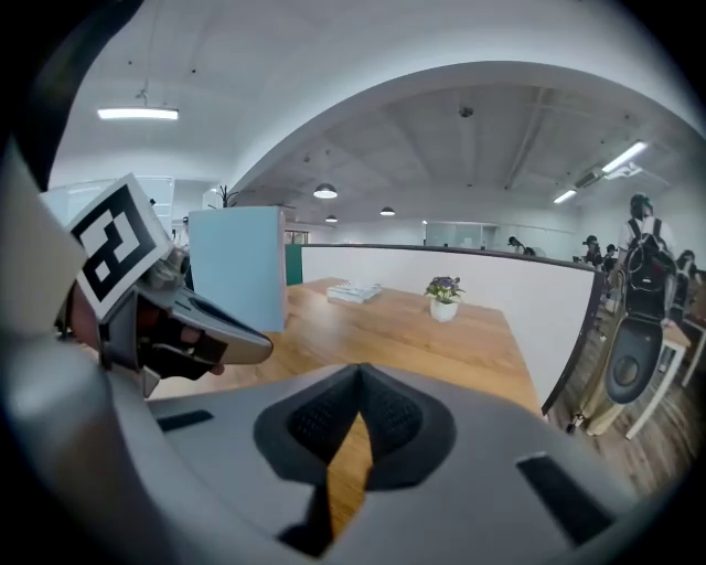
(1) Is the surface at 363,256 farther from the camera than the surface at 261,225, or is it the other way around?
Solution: surface at 363,256
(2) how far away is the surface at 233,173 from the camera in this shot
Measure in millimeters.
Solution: 2438
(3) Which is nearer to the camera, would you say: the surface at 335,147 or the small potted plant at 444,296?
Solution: small potted plant at 444,296
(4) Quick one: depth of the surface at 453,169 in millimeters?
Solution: 3961
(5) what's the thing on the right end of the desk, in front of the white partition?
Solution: a potted plant with purple flowers
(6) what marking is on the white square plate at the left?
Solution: a black and white fiducial marker pattern
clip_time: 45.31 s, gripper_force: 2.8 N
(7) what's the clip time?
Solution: The clip time is 45.31 s.
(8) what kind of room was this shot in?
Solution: an open office-like room
